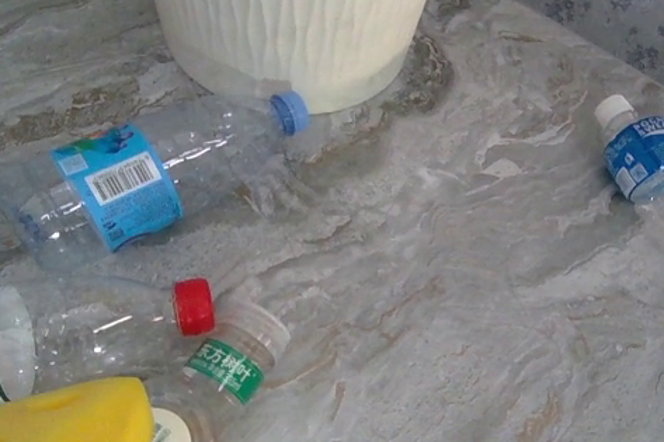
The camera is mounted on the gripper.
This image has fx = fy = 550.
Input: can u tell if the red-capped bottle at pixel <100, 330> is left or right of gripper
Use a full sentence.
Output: To grasp the red-capped bottle at pixel <100, 330>, the jaws have to slide left.
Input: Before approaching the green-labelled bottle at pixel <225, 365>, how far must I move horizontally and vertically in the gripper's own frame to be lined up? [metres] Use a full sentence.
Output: Aligning the claw with the green-labelled bottle at pixel <225, 365> in the gripper's frame takes 0.103 m to the left and 0.129 m down.
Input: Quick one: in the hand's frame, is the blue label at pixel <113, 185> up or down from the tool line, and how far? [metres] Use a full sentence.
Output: The TCP, moving up or down in the tool frame to center on the blue label at pixel <113, 185>, needs to go 0.056 m down.
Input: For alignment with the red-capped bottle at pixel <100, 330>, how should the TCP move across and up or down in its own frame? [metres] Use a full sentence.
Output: The in-plane displacement from the gripper axis to the red-capped bottle at pixel <100, 330> amounts to 0.194 m to the left and 0.140 m down.
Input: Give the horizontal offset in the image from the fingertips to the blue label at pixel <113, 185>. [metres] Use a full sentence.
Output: The off-center distance of the blue label at pixel <113, 185> from the gripper centerline is 0.178 m to the left.
